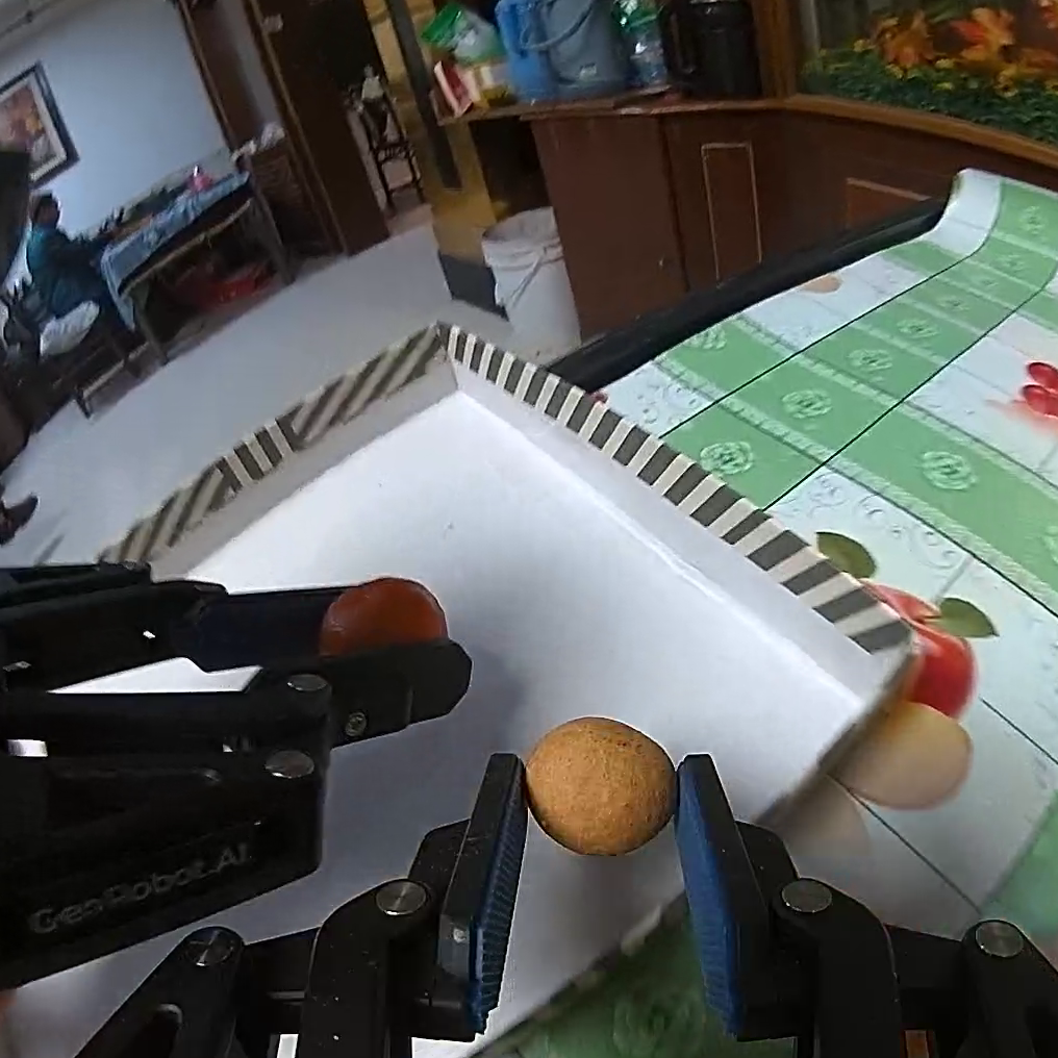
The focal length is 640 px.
(1) Check this for me: is the tan round fruit at <597, 782> narrower than 40mm? Answer yes or no.
Solution: yes
(2) quick depth q: does the tan round fruit at <597, 782> need to go farther from the cam or closer to the cam to get to the round brown fruit at <383, 612>?
Solution: farther
(3) Is the round brown fruit at <383, 612> on the right-hand or left-hand side of the tan round fruit at <597, 782> in this picture?
Solution: left
(4) Given the round brown fruit at <383, 612>, is the tan round fruit at <597, 782> down or up from it in the picture?
Solution: down
